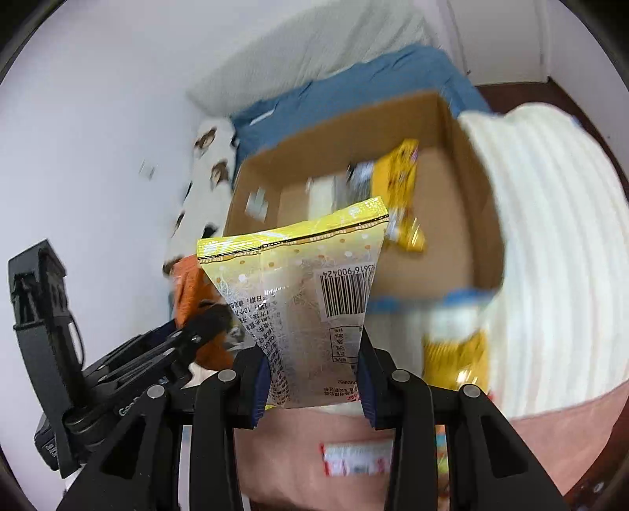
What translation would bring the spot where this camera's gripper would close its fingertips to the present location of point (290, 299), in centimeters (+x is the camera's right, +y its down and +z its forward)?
(-0.9, -2.5, -4.4)

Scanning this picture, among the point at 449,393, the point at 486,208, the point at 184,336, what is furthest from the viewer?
the point at 486,208

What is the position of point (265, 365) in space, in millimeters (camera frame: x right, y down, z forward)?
(-19, 39, 90)

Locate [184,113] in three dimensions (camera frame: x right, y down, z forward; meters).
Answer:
(-0.820, -0.974, 1.158)

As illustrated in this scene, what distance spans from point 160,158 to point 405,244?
51.56 inches

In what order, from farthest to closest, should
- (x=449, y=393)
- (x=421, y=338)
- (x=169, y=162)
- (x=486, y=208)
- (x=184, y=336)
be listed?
(x=169, y=162), (x=421, y=338), (x=486, y=208), (x=184, y=336), (x=449, y=393)

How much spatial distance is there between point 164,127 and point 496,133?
1.502 meters

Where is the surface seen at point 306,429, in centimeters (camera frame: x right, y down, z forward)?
(-1.1, 24.2, 30.4)

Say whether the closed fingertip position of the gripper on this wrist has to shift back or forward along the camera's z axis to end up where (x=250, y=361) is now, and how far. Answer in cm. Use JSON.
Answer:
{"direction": "back", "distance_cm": 4.1}

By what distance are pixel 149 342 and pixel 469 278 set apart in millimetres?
313

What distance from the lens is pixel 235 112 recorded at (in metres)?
1.343

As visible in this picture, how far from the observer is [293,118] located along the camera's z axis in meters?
1.085

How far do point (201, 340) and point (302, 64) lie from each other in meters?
1.525

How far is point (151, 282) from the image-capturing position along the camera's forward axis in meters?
0.921

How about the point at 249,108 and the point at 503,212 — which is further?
the point at 249,108

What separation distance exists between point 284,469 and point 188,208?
1.147 metres

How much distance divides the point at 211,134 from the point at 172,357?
1428mm

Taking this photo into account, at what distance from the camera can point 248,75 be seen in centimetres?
110.0

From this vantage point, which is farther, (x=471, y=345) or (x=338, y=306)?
(x=471, y=345)

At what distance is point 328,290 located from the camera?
84mm

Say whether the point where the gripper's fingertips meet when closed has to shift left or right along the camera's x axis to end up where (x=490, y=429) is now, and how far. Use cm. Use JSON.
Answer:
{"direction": "right", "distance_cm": 5.1}

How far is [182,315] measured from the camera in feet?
0.465

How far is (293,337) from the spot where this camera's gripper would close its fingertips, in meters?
0.040

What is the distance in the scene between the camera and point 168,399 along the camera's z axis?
0.062 metres

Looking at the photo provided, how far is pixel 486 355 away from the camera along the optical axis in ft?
0.666

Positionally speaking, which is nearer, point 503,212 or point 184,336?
point 184,336

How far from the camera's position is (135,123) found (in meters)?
0.853
